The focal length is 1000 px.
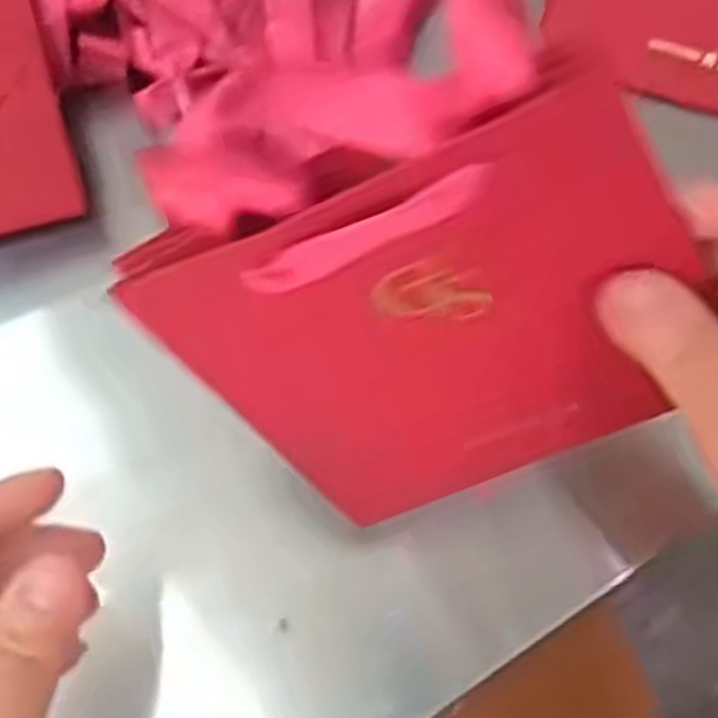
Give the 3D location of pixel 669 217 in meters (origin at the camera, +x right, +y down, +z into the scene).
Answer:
(0.081, -0.037, 0.259)

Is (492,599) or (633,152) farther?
(492,599)

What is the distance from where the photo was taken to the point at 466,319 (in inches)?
11.16

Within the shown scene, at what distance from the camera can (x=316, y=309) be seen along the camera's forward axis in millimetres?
276

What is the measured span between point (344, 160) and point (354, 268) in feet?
0.109

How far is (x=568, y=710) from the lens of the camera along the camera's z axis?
0.489 m

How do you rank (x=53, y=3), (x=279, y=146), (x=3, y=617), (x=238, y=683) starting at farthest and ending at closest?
(x=238, y=683) → (x=53, y=3) → (x=3, y=617) → (x=279, y=146)

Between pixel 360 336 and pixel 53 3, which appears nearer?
pixel 360 336

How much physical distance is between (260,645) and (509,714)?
12.4 centimetres

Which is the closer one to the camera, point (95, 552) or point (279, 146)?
point (279, 146)

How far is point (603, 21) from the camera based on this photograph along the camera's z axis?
0.441m

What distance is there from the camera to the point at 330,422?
315 millimetres

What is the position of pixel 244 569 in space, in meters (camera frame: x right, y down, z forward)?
(-0.053, 0.097, 0.480)

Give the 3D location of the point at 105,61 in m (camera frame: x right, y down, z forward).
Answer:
(-0.112, -0.131, 0.428)

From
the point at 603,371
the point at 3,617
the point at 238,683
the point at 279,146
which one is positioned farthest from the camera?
the point at 238,683

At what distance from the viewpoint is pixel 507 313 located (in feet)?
0.924

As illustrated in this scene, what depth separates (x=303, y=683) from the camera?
479 millimetres

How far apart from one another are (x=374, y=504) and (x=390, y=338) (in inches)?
3.19

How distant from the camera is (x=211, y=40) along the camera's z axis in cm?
40.7

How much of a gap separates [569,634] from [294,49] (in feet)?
0.999

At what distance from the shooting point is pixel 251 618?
47.8cm

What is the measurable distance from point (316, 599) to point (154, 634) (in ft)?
0.249

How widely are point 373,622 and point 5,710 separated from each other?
260mm
